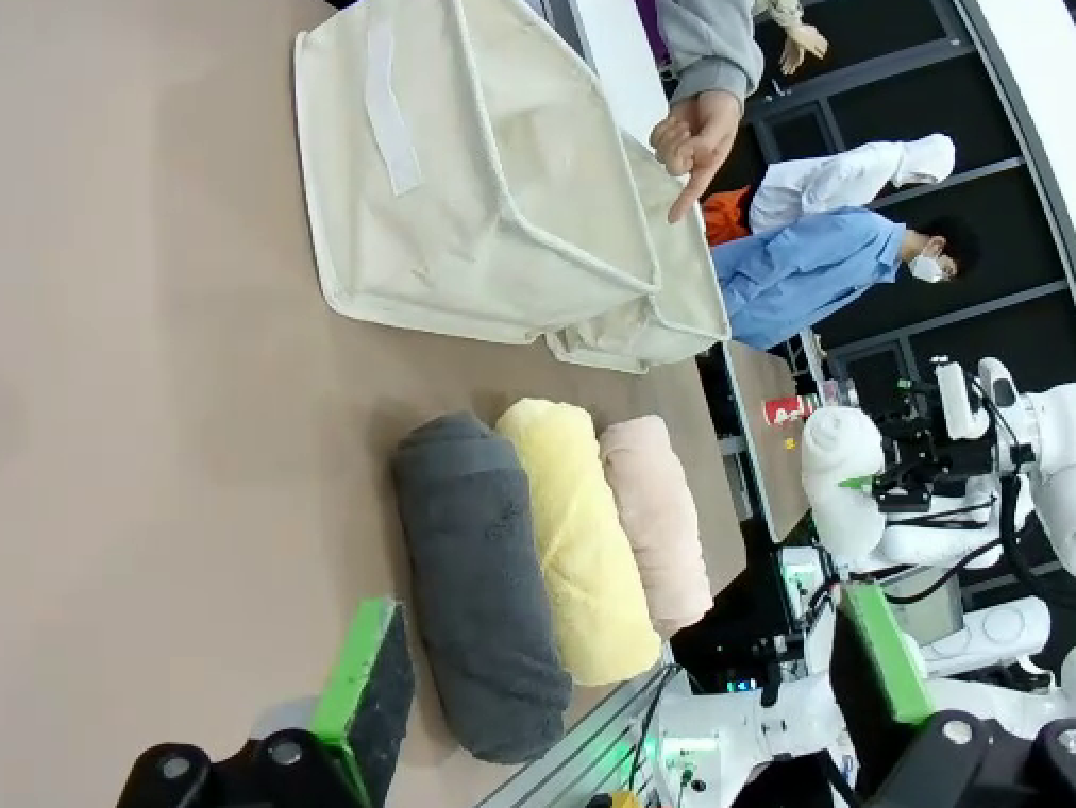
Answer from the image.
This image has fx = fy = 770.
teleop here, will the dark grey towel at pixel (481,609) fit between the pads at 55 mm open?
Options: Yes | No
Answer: No
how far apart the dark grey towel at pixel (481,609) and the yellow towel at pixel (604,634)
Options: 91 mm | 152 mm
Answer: 152 mm
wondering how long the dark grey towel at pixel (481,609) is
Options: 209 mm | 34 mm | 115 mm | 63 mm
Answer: 209 mm
